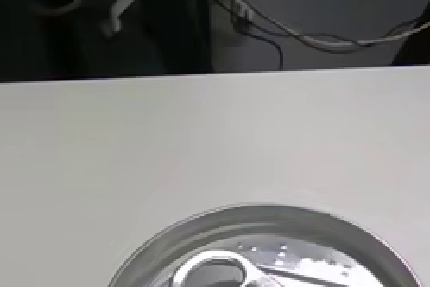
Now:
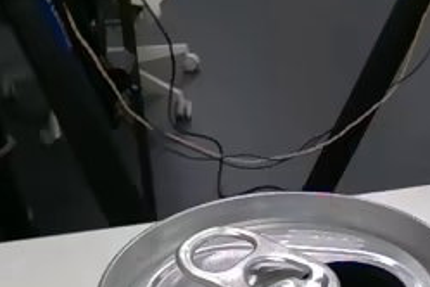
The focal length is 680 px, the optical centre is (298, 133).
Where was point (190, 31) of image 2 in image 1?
out of view
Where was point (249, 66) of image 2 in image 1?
out of view
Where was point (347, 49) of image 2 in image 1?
out of view
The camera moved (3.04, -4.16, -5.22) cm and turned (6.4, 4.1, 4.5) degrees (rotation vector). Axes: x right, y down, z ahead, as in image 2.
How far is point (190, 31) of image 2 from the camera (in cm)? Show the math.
Same point in image 1: out of view, so can't triangulate
Depth by eye ~ 290.5 cm
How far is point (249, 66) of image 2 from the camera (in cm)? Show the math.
Same point in image 1: out of view, so can't triangulate
Depth by eye ~ 260.1 cm
